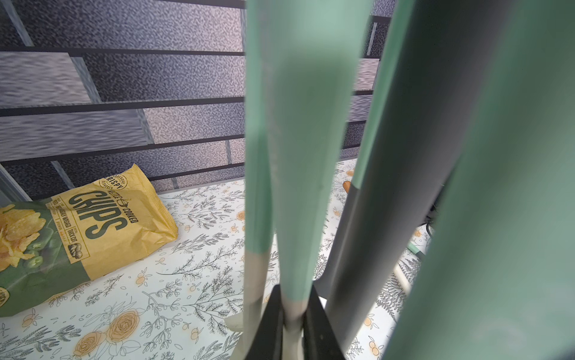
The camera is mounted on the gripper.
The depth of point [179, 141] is 50.1 centimeters.
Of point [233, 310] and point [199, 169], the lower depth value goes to point [233, 310].
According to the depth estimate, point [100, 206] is 35.6 centimeters from the camera.
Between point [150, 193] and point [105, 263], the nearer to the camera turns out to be point [105, 263].
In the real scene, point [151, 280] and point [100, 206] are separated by 15.3 centimeters, point to point.
